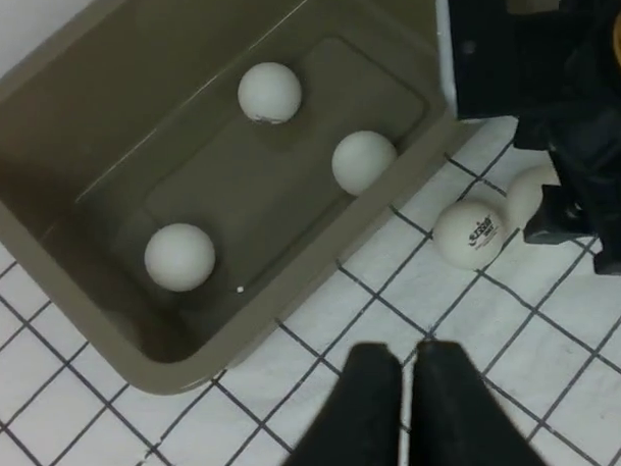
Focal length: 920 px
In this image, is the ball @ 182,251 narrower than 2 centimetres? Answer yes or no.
no
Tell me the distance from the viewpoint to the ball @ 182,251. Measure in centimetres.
approx. 52.4 centimetres
